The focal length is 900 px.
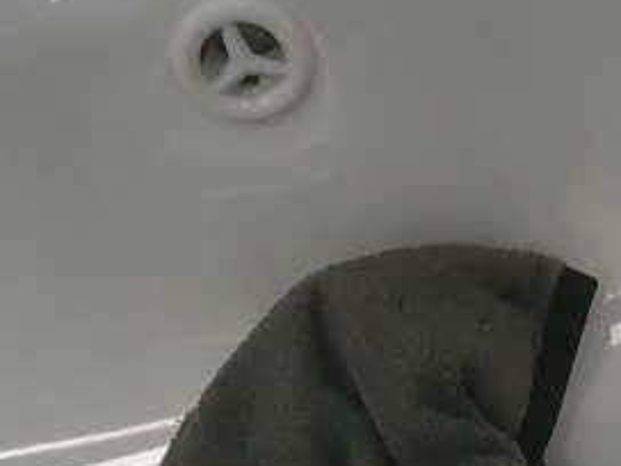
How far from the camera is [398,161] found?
216 millimetres

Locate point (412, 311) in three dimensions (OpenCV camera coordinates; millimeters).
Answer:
(21, 16, 184)

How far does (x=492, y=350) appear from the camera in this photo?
18.4 cm

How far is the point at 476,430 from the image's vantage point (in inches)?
6.87

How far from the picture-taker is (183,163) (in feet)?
0.74

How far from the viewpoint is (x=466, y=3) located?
0.647 ft

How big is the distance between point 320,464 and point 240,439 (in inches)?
0.71

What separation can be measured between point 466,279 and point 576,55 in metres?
0.06

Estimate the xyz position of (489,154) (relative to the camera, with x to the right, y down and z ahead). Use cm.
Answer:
(4.2, -1.8, 21.1)

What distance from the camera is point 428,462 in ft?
0.57

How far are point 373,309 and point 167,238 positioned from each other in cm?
7.3

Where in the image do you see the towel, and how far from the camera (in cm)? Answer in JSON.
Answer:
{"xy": [386, 405], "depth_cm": 17.7}

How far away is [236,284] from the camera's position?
9.28 inches

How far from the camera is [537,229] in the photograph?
0.21m

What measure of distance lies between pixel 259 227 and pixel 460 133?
5.6 centimetres
